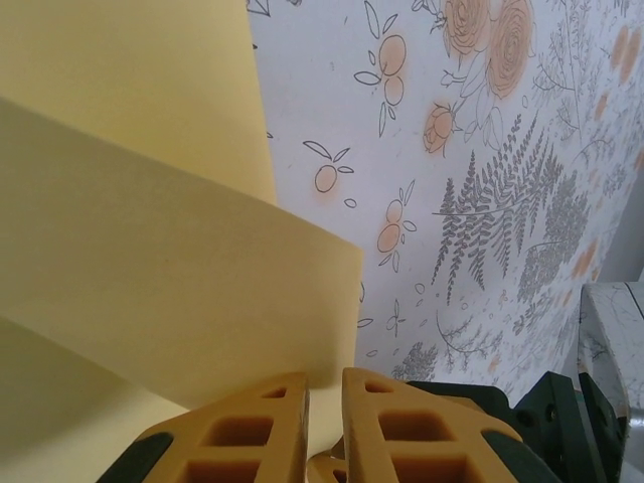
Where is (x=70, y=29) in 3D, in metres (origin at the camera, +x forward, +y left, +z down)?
(0.061, 0.039, -0.033)

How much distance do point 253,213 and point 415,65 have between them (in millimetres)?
85

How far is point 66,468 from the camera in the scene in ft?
0.284

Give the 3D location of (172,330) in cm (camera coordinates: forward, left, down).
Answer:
(7.7, 2.8, 1.7)

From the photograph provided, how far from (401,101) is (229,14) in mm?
65

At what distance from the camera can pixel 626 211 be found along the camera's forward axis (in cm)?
51.9

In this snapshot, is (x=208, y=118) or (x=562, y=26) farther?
(x=562, y=26)

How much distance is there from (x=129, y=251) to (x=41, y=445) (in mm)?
48

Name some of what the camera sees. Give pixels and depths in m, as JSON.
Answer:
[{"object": "paper", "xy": [151, 262], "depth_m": 0.072}]

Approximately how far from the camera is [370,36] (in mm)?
109

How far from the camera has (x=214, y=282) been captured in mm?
75

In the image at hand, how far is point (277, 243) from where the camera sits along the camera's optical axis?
7.6 centimetres

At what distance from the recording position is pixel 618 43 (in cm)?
26.8

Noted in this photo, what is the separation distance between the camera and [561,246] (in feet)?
1.097

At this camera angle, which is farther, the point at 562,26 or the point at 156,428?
the point at 562,26

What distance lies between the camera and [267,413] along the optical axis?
0.070 metres

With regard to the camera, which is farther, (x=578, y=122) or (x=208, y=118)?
(x=578, y=122)

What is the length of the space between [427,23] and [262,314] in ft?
0.341
